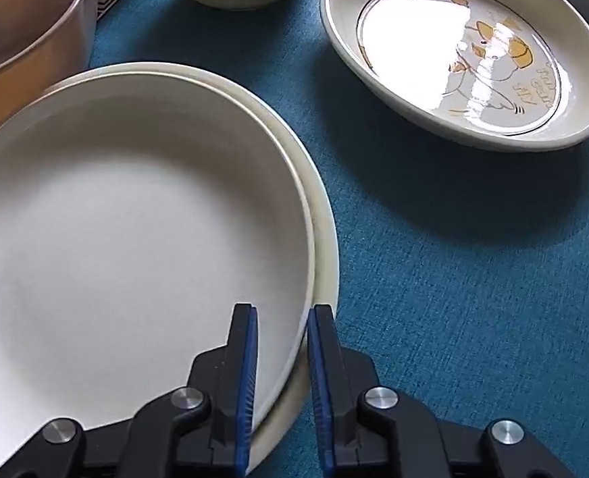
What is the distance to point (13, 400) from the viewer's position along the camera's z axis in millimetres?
134

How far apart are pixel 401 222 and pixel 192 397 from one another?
127mm

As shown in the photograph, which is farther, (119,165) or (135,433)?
(119,165)

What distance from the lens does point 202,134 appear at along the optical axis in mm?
165

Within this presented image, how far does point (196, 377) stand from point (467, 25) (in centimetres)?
24.2

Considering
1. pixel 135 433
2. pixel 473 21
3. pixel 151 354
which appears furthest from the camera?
pixel 473 21

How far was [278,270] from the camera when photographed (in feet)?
0.478

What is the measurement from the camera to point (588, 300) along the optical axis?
16.2cm

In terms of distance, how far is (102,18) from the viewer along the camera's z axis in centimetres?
23.9

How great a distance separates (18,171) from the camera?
0.166 meters

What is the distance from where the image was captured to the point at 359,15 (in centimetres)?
21.2

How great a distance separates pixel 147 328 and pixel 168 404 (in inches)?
3.42

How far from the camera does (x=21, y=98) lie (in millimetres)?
163

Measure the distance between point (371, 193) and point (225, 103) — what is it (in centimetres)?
7.6

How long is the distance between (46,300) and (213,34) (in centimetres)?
17.4

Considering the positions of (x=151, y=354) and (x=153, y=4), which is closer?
(x=151, y=354)

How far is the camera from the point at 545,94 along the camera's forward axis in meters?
0.198

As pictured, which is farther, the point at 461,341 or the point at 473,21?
the point at 473,21

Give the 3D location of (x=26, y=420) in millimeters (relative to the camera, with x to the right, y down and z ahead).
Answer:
(-107, 76, 132)

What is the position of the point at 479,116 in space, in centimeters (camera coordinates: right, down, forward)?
(9.7, -6.2, 19.3)

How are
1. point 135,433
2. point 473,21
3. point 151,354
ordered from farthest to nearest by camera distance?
point 473,21 > point 151,354 > point 135,433

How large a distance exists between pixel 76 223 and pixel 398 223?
14.6cm

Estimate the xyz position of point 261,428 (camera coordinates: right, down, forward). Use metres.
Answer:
(-0.009, 0.057, 0.116)
